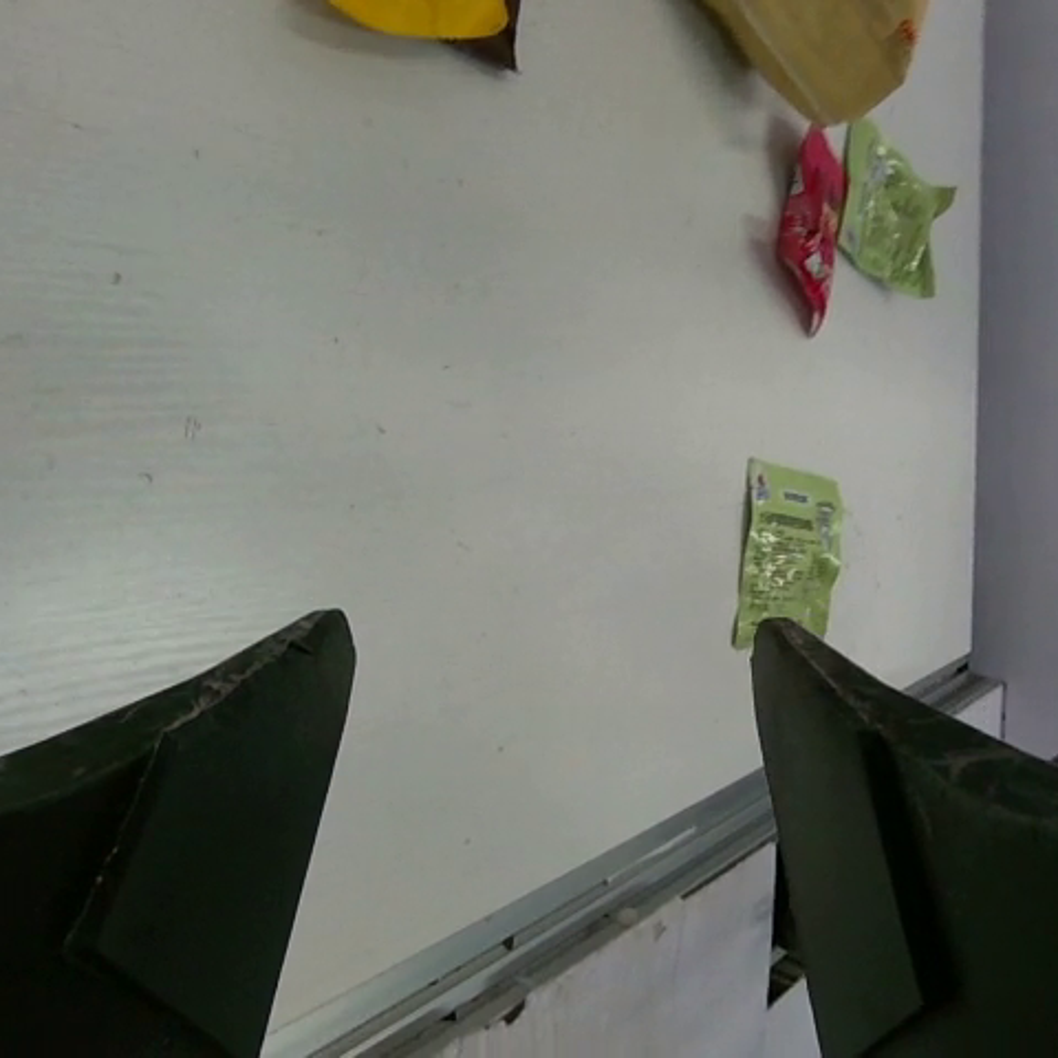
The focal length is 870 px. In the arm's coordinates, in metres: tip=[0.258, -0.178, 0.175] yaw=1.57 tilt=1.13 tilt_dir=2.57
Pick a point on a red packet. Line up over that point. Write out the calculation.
Red packet: pixel (818, 181)
Spot straight below the gripper: (163, 587)
Gap right in the picture ≈ 0.340 m
Gap up in the picture ≈ 0.209 m
Picture right, in the arm's axes = (cos(yaw), sin(yaw)) = (cos(1.57), sin(1.57)) = (0.001, 1.000)
Picture up, in the arm's axes = (-sin(yaw), cos(yaw)) = (-1.000, 0.001)
Move = gap right * picture right + gap up * picture up = 0.340 * (0.001, 1.000) + 0.209 * (-1.000, 0.001) = (-0.209, 0.340) m
Goal = tip + move = (0.258, -0.178) + (-0.209, 0.340) = (0.049, 0.162) m
Length of the move = sqrt((-0.209)^2 + 0.340^2) = 0.399 m
Already lined up (within 0.02 m)? 0.399 >= 0.02, so no
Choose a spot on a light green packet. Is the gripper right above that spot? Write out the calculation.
Light green packet: pixel (794, 527)
Spot straight below the gripper: (163, 587)
Gap right in the picture ≈ 0.341 m
Gap up in the picture ≈ 0.017 m
Picture right, in the arm's axes = (cos(yaw), sin(yaw)) = (cos(1.57), sin(1.57)) = (0.001, 1.000)
Picture up, in the arm's axes = (-sin(yaw), cos(yaw)) = (-1.000, 0.001)
Move = gap right * picture right + gap up * picture up = 0.341 * (0.001, 1.000) + 0.017 * (-1.000, 0.001) = (-0.017, 0.341) m
Goal = tip + move = (0.258, -0.178) + (-0.017, 0.341) = (0.241, 0.163) m
Length of the move = sqrt((-0.017)^2 + 0.341^2) = 0.341 m
Lined up (within 0.02 m)? 0.341 >= 0.02, so no
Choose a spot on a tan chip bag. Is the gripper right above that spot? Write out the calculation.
Tan chip bag: pixel (832, 56)
Spot straight below the gripper: (163, 587)
Gap right in the picture ≈ 0.263 m
Gap up in the picture ≈ 0.233 m
Picture right, in the arm's axes = (cos(yaw), sin(yaw)) = (cos(1.57), sin(1.57)) = (0.001, 1.000)
Picture up, in the arm's axes = (-sin(yaw), cos(yaw)) = (-1.000, 0.001)
Move = gap right * picture right + gap up * picture up = 0.263 * (0.001, 1.000) + 0.233 * (-1.000, 0.001) = (-0.233, 0.263) m
Goal = tip + move = (0.258, -0.178) + (-0.233, 0.263) = (0.025, 0.085) m
Length of the move = sqrt((-0.233)^2 + 0.263^2) = 0.351 m
Lined up (within 0.02 m)? 0.351 >= 0.02, so no
